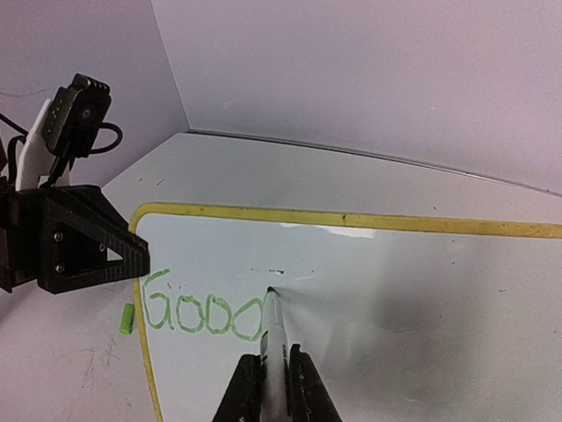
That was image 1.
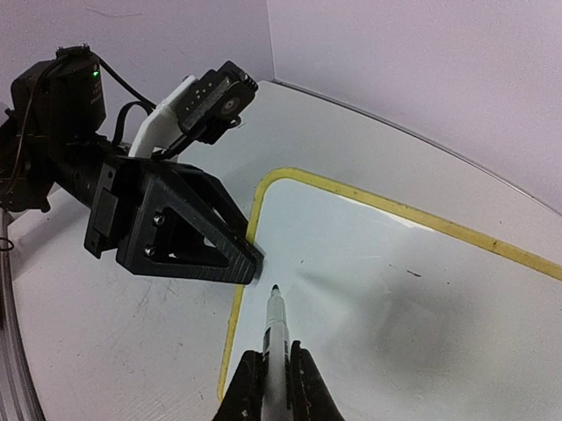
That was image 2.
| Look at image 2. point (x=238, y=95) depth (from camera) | 0.18 metres. |
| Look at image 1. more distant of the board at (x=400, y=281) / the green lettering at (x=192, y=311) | The green lettering. |
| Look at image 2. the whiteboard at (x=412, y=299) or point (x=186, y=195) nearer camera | The whiteboard at (x=412, y=299). |
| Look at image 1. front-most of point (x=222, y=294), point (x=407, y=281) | Point (x=407, y=281). |
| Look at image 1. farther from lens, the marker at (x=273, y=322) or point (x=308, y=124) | Point (x=308, y=124). |
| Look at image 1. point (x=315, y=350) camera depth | 0.14 metres. |
